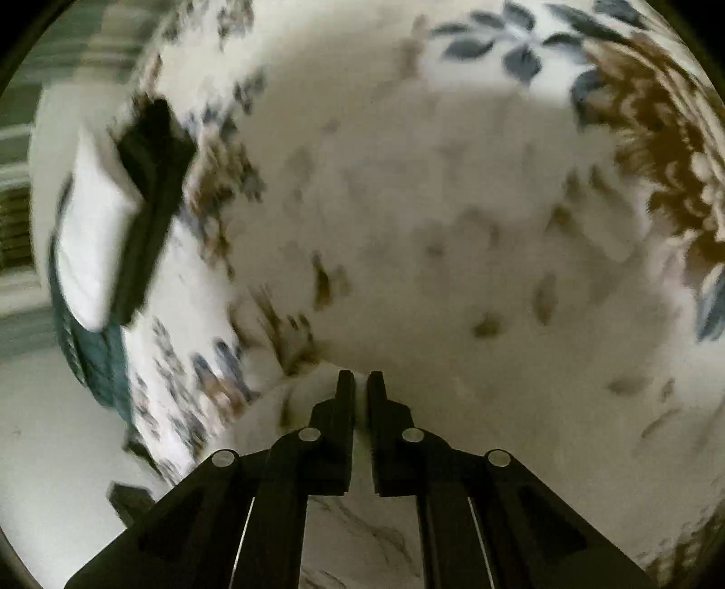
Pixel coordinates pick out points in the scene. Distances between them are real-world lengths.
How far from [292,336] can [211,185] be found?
152 mm

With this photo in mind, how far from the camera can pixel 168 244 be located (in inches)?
10.30

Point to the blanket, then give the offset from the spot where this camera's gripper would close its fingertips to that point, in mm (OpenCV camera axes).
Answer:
(453, 204), offset (37, -79, -25)

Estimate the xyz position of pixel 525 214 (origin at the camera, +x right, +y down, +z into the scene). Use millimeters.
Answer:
(64, -36, 90)

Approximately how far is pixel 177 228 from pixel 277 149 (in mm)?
170

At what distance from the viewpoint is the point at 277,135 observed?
14.9cm

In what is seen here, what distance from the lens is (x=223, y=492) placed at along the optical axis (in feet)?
0.17

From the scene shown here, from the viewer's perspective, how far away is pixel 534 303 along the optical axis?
93 mm

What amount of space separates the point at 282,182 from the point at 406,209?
0.08 m

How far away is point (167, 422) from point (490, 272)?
53.2 cm

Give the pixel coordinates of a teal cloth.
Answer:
(97, 358)

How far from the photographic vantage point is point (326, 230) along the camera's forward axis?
140 millimetres

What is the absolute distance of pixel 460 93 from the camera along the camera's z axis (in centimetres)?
9.1

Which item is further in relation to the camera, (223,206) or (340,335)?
(223,206)

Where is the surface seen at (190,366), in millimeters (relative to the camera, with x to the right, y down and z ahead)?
(-191, 66, 266)

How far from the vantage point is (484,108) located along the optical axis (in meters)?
0.09

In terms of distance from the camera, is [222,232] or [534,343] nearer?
[534,343]

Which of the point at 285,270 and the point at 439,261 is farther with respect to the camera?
the point at 285,270

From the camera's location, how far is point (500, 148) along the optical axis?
0.293ft
